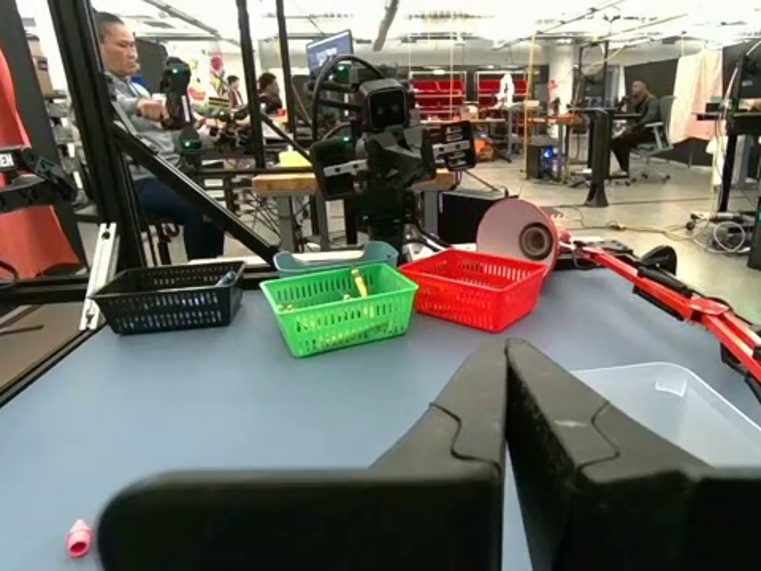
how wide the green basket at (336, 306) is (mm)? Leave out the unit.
144
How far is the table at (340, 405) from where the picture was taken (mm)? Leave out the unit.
445
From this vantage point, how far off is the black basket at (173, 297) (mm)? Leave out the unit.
582
